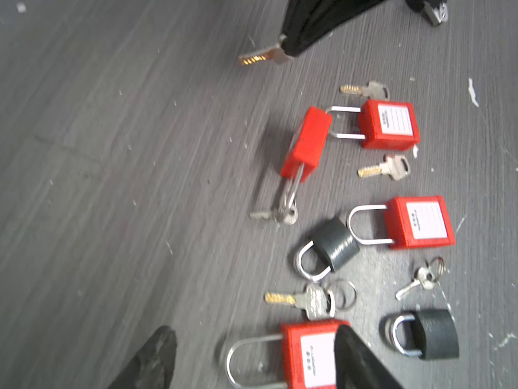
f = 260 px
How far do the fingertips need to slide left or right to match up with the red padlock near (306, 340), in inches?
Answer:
Right: 1.5 in
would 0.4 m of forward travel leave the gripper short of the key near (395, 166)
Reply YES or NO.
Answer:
NO
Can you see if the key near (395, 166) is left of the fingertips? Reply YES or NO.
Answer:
NO
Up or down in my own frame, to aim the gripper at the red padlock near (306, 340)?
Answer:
Down
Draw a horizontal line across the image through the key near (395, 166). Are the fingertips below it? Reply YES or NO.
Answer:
YES
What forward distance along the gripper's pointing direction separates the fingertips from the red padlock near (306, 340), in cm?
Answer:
5.2 cm
